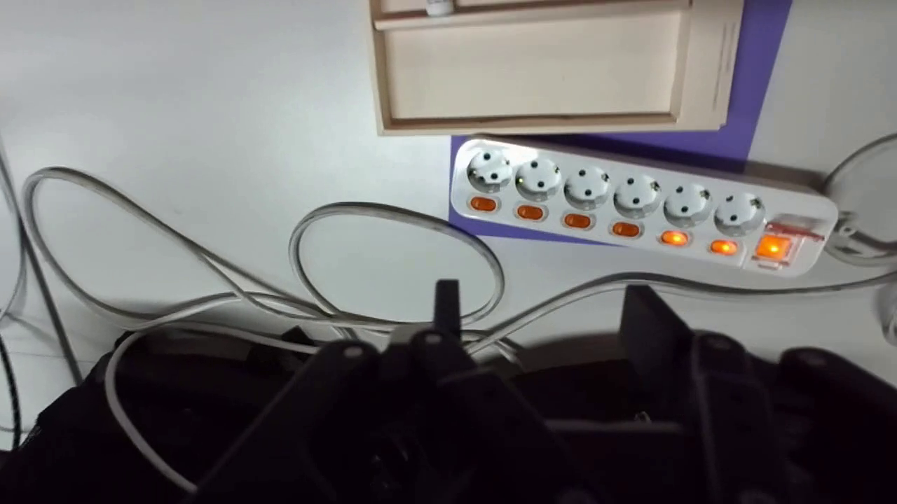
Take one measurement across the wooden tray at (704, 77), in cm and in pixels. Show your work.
Real span ≈ 28.6 cm
Edge pixels: (375, 67), (734, 67)
Span in the image = 734 − 375 = 359 px
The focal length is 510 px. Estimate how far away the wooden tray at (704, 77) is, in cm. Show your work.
Depth = focal length × real span ÷ span in the image = 510 × 28.6 ÷ 359 = 40.6 cm
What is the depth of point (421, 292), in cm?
53.5
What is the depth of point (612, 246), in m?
0.492
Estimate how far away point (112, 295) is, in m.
0.586
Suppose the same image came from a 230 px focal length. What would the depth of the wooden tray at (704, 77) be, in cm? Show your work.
Depth = focal length × real span ÷ span in the image = 230 × 28.6 ÷ 359 = 18.3 cm
